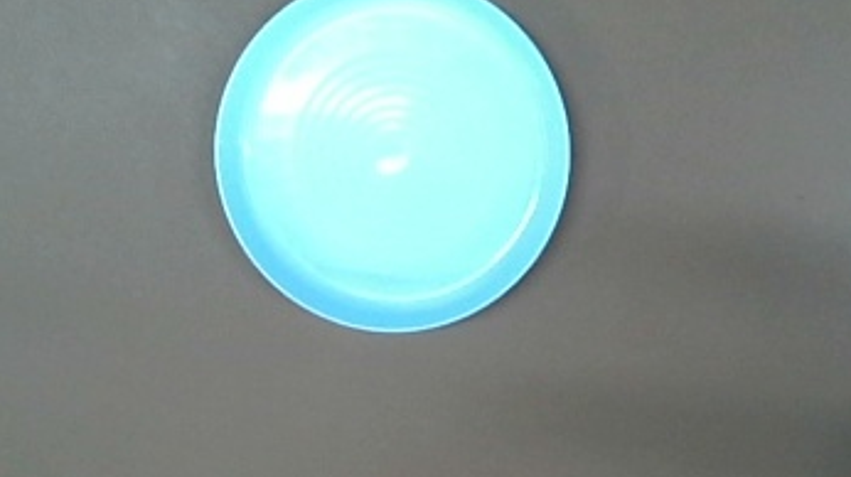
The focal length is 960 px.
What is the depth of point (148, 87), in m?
0.511
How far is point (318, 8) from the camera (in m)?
0.490
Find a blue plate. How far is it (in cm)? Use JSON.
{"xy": [389, 143], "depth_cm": 50.6}
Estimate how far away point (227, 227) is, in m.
0.522
